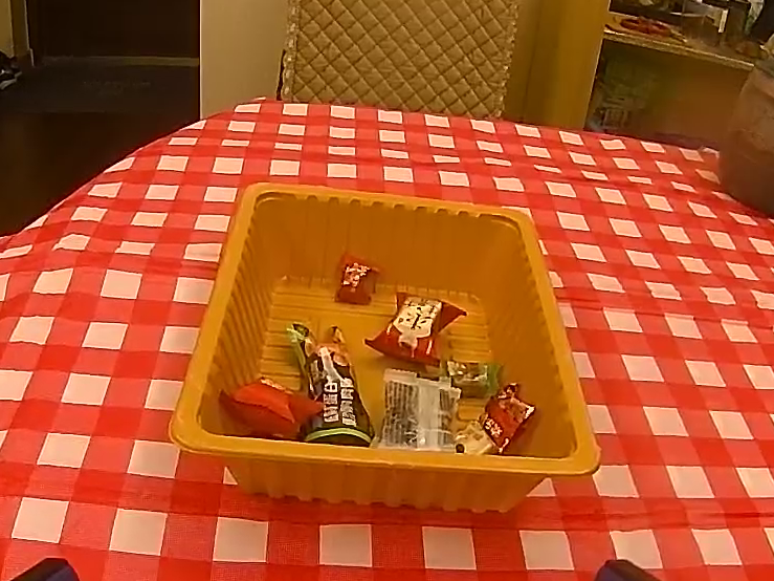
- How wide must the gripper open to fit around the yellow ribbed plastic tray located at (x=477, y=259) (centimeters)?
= 21.7
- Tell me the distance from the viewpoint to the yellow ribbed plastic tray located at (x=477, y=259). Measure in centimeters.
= 58.9
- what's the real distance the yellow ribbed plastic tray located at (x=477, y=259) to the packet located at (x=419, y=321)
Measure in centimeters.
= 10.0
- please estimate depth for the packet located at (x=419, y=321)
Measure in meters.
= 0.523
